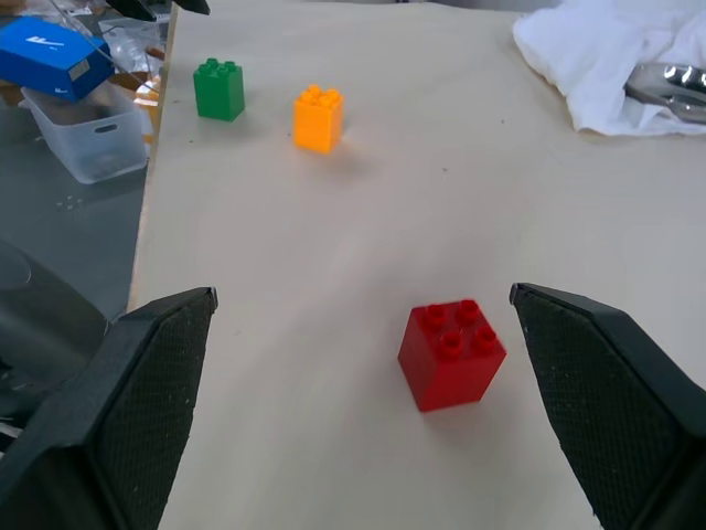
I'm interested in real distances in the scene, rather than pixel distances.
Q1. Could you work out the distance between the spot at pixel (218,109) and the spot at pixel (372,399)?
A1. 0.279 meters

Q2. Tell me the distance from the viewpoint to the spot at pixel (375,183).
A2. 0.317 meters

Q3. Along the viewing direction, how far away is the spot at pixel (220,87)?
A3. 0.351 meters

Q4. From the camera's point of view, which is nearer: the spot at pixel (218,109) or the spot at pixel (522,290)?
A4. the spot at pixel (522,290)

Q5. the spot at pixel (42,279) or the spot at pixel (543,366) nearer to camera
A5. the spot at pixel (543,366)

